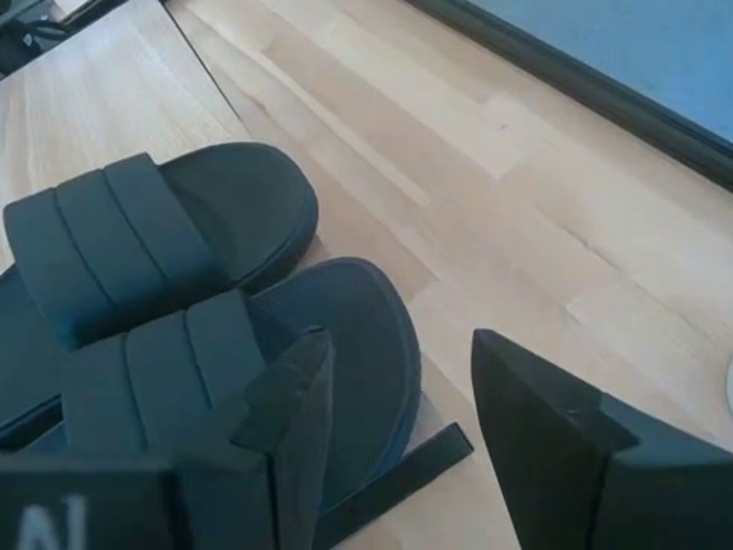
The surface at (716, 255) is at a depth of 0.352 m.
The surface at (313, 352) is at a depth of 0.092 m.
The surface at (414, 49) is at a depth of 0.504 m.
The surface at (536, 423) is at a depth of 0.077 m.
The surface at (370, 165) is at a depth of 0.454 m.
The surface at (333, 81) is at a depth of 0.510 m.
